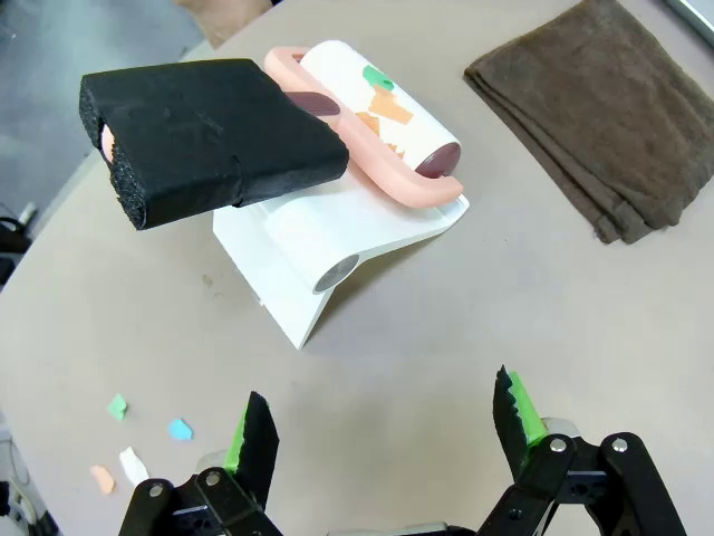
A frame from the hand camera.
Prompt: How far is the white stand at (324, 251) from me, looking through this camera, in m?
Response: Approx. 0.152 metres.

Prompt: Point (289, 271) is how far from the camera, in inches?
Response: Approx. 8.0 inches.

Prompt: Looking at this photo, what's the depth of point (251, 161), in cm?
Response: Approx. 12.6 centimetres.

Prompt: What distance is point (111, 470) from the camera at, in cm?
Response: Approx. 25.6 centimetres.

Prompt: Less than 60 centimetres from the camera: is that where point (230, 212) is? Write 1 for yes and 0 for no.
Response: 1

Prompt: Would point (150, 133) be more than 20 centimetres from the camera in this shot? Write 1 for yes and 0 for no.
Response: 0

